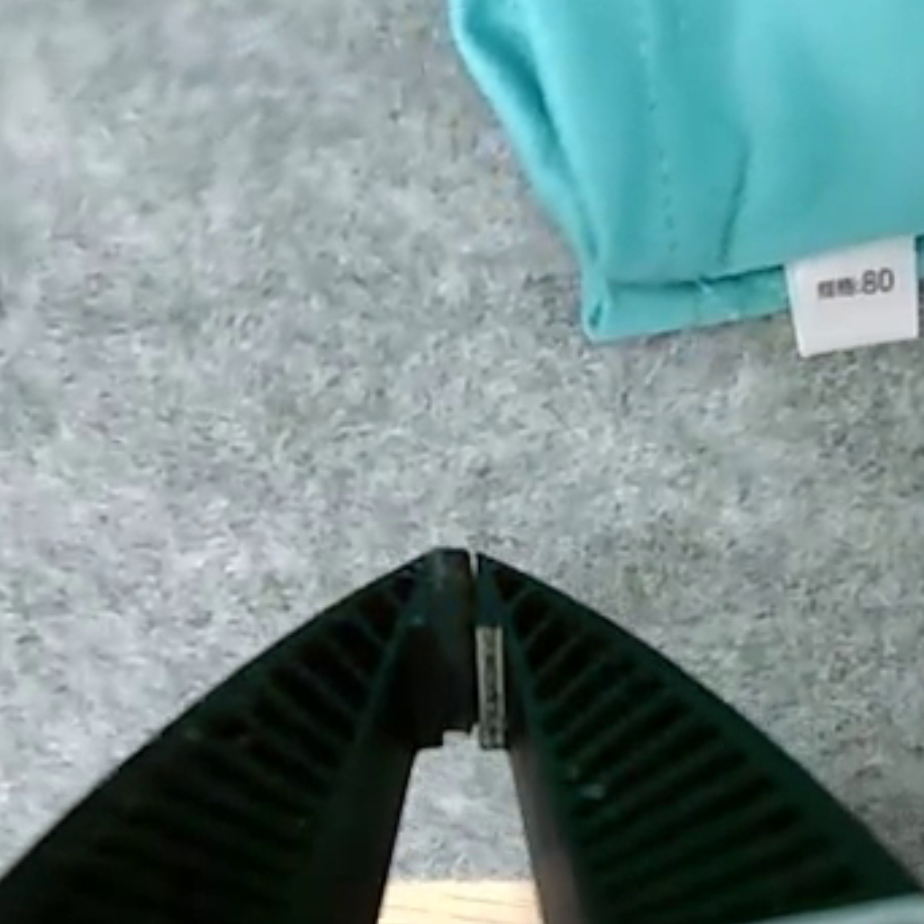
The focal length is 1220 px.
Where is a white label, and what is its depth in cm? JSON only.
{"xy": [860, 293], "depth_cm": 14.9}
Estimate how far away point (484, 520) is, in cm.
17.2
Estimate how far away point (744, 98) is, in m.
0.127
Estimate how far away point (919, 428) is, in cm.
16.6
